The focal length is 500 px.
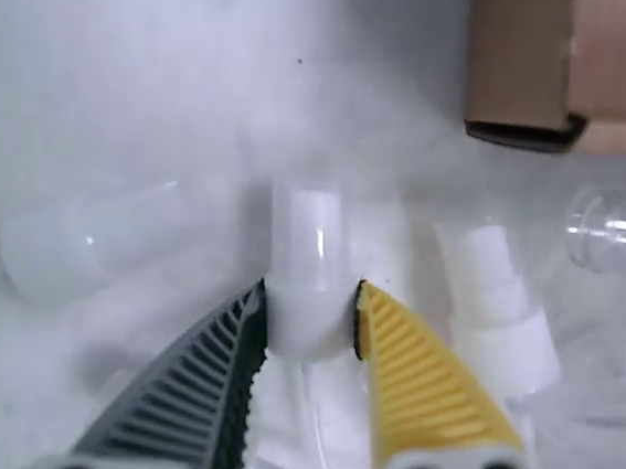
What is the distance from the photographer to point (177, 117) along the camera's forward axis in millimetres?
122

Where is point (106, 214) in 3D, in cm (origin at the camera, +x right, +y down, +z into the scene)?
(-5.2, -0.5, 12.7)

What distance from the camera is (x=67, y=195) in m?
0.126

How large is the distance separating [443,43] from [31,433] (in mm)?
159

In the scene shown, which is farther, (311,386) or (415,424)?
(311,386)

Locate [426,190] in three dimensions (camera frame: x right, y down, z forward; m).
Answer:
(0.030, -0.012, 0.134)

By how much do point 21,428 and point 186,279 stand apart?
70mm

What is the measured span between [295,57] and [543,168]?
7.1cm

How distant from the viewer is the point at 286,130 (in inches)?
4.99

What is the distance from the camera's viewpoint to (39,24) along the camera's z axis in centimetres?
11.3

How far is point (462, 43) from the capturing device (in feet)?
0.400

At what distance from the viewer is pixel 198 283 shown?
5.41 inches

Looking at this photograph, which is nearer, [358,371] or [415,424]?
[415,424]

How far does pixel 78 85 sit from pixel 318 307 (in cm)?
7.7

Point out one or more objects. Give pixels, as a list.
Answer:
- clear cap [84,245]

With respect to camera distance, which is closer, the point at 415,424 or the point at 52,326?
the point at 415,424

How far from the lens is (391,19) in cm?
11.9

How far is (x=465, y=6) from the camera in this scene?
11.9 cm
